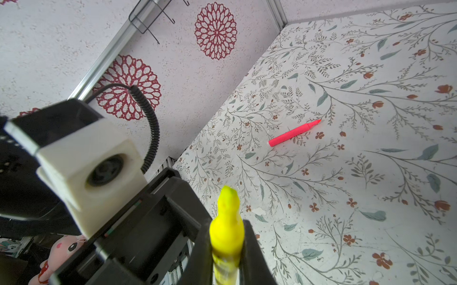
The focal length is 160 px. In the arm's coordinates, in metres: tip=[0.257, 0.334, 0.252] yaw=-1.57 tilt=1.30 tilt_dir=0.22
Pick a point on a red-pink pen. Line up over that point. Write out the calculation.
Red-pink pen: at (294, 133)
Going straight down, the gripper lands at: (326, 268)
Offset right in the image: about 0.028 m (measured parallel to the ground, though from here the point appears left of the landing spot)
Offset up in the image: about 0.224 m
Image right, in the arm's axes = (cos(yaw), sin(yaw)) = (cos(-1.57), sin(-1.57)) = (0.001, -1.000)
Image up, in the arm's axes = (-sin(yaw), cos(yaw)) = (1.000, 0.001)
Move = offset right * image right + offset up * image up = 0.028 * (0.001, -1.000) + 0.224 * (1.000, 0.001) = (0.224, -0.028) m
Goal = tip + move = (0.257, 0.334) + (0.224, -0.028) = (0.481, 0.306) m
Distance to move = sqrt(0.224^2 + (-0.028)^2) = 0.226 m
Lined up before moving (within 0.02 m)? 0.226 >= 0.02, so no
